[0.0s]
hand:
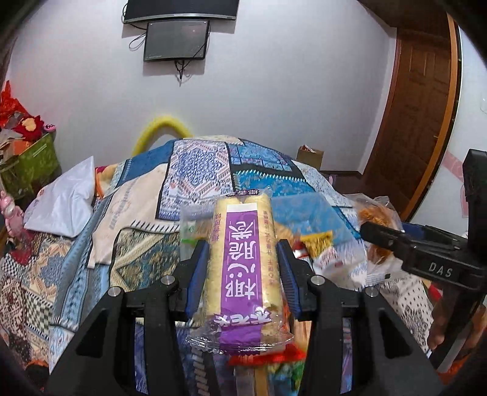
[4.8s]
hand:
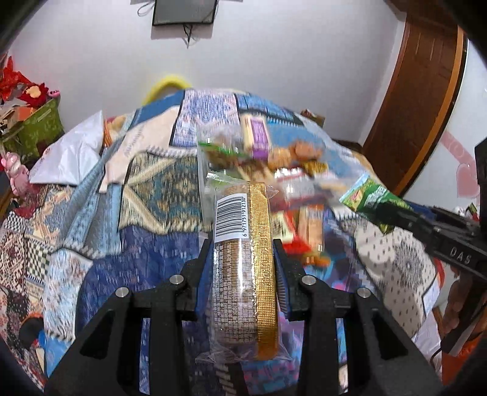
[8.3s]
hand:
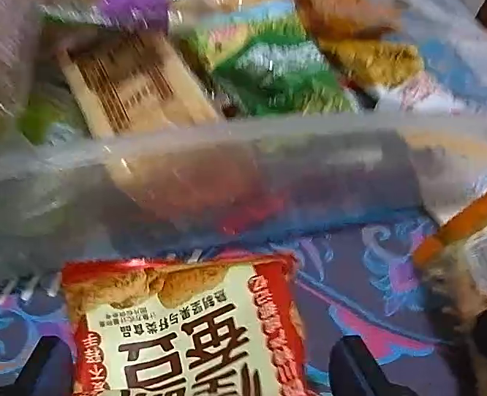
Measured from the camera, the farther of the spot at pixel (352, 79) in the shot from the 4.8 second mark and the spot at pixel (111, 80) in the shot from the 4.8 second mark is the spot at pixel (352, 79) in the shot from the 4.8 second mark.
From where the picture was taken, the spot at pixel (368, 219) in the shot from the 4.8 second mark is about 15.3 centimetres away.
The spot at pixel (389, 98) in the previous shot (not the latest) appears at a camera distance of 134.1 centimetres.
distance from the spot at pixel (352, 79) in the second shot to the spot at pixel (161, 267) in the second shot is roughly 199.3 centimetres
